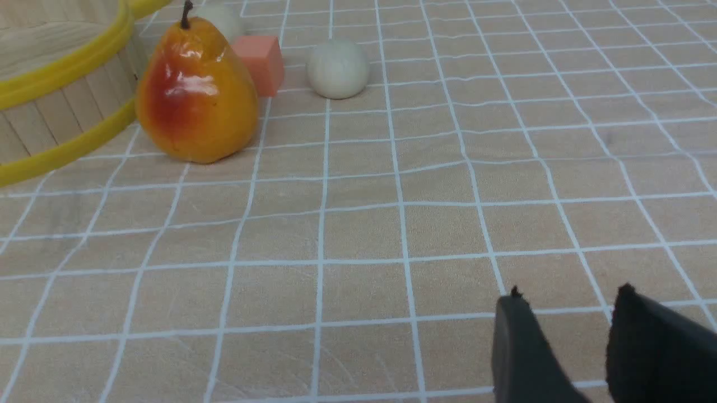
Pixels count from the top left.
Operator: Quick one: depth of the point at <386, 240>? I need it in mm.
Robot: 298 mm.
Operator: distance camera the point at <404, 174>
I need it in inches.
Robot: 13.4 in.
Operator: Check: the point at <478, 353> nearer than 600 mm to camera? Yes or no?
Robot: Yes.
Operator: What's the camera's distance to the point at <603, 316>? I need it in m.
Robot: 0.258 m.
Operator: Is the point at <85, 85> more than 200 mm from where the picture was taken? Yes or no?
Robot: Yes.
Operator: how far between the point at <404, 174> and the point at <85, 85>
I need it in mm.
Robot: 234 mm.
